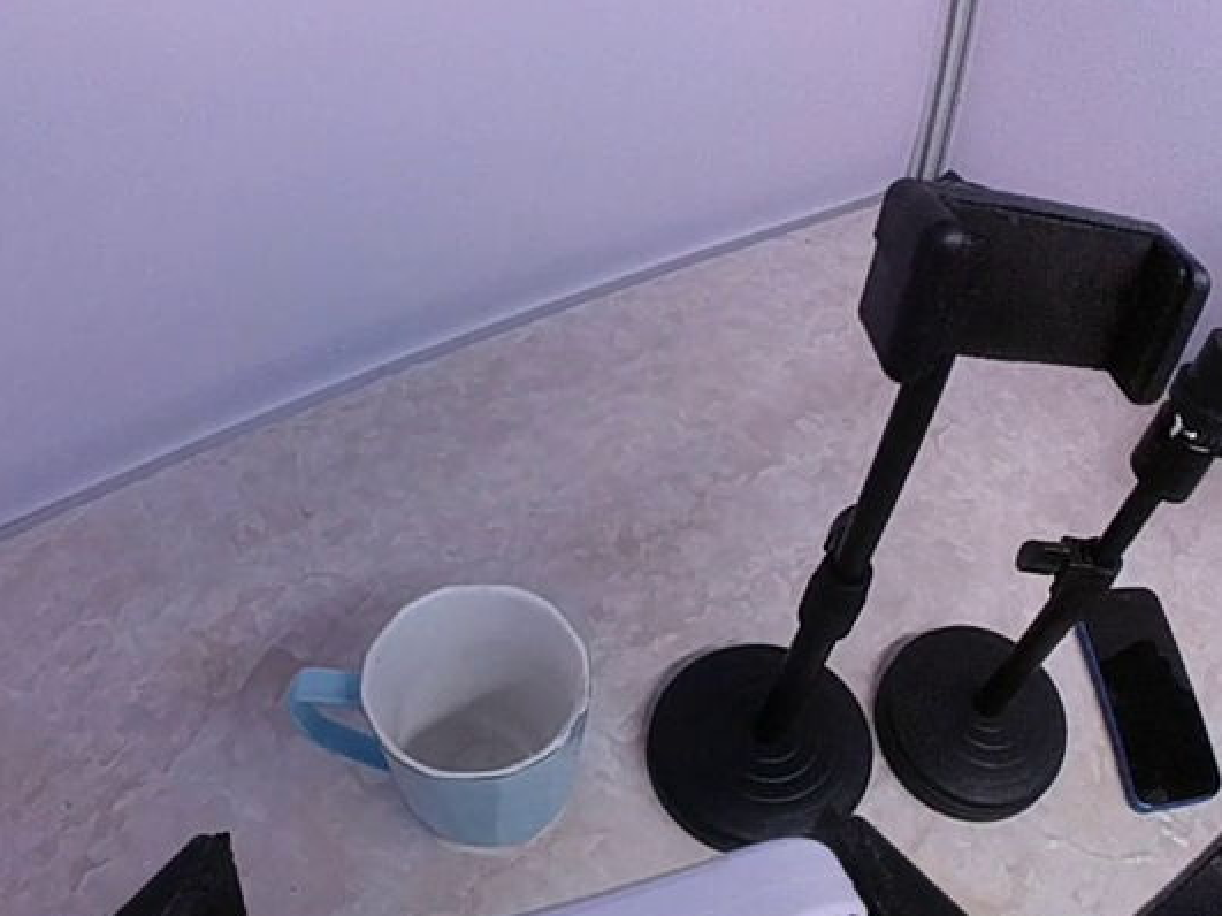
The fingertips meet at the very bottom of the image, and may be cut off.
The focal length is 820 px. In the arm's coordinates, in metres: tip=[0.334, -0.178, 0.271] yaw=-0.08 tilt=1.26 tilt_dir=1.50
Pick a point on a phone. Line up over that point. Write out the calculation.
Phone: at (1158, 730)
Where the gripper would land: below the picture
Gap right in the picture ~ 0.354 m
Gap up in the picture ~ 0.110 m
Picture right, in the arm's axes = (cos(yaw), sin(yaw)) = (cos(-0.08), sin(-0.08)) = (0.997, -0.080)
Picture up, in the arm's axes = (-sin(yaw), cos(yaw)) = (0.080, 0.997)
Move = gap right * picture right + gap up * picture up = 0.354 * (0.997, -0.080) + 0.110 * (0.080, 0.997) = (0.362, 0.081) m
New position = tip + move = (0.334, -0.178) + (0.362, 0.081) = (0.696, -0.097) m
Length of the move = sqrt(0.362**2 + 0.081**2) = 0.371 m
Lined up before moving (within 0.02 m)? 0.371 >= 0.02, so no
